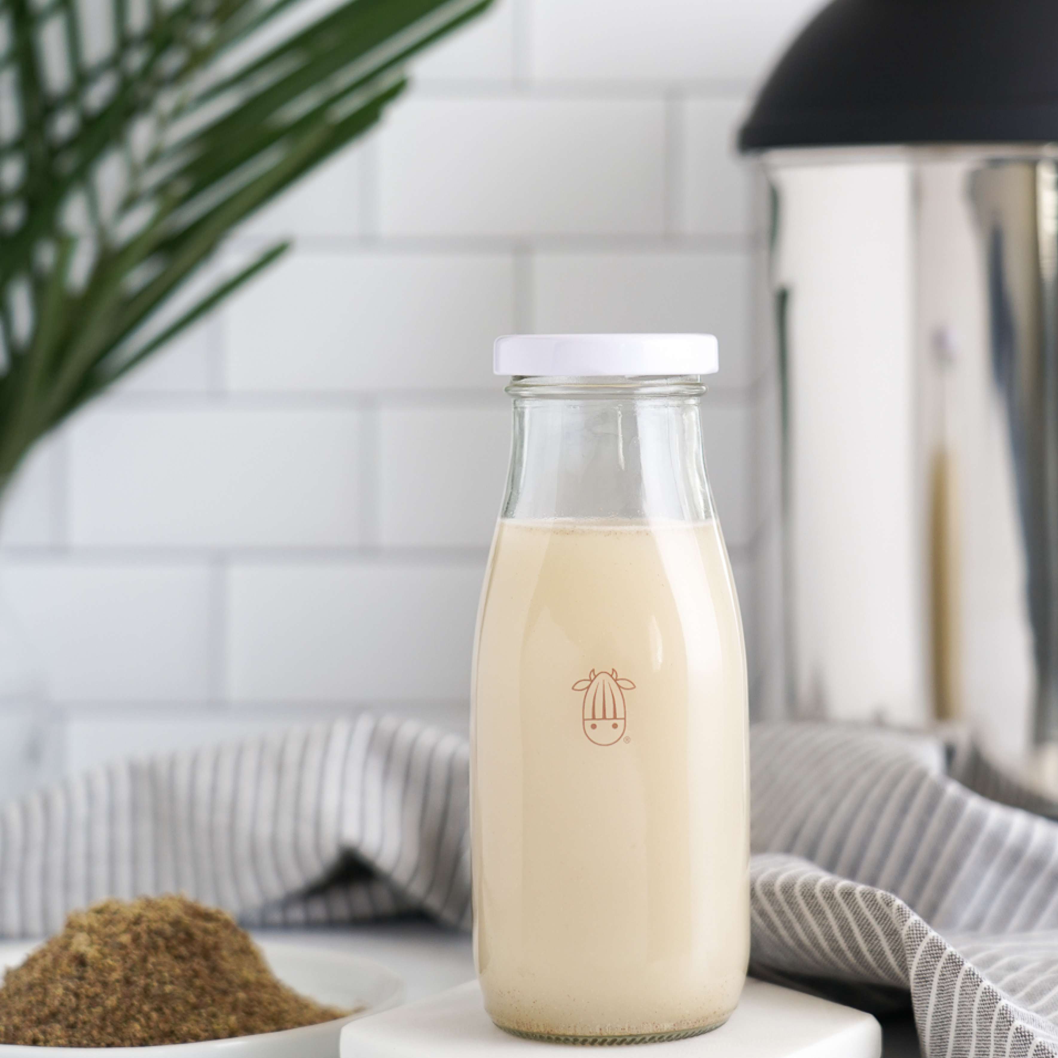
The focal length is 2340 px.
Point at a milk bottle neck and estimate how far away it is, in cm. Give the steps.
Pixel: (608, 451)
Opposite edges: (512, 449), (701, 453)
Apparent span = √((701 − 512)² + (453 − 449)²) = 189 px
Physical span ≈ 4.1 cm
Depth = focal length × physical span ÷ apparent span = 2340 × 4.1 ÷ 189 = 50.8 cm
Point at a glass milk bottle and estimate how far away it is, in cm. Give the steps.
Pixel: (610, 708)
Opposite edges: (605, 340), (610, 1038)
Apparent span = √((610 − 605)² + (1038 − 340)²) = 698 px
Physical span ≈ 15.0 cm
Depth = focal length × physical span ÷ apparent span = 2340 × 15.0 ÷ 698 = 50.3 cm
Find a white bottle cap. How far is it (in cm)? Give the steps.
Pixel: (607, 354)
Opposite edges: (494, 357), (717, 352)
Apparent span = √((717 − 494)² + (357 − 352)²) = 223 px
Physical span ≈ 4.7 cm
Depth = focal length × physical span ÷ apparent span = 2340 × 4.7 ÷ 223 = 49.3 cm
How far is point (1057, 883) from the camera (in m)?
0.623
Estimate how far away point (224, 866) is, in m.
0.682
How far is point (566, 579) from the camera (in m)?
0.495
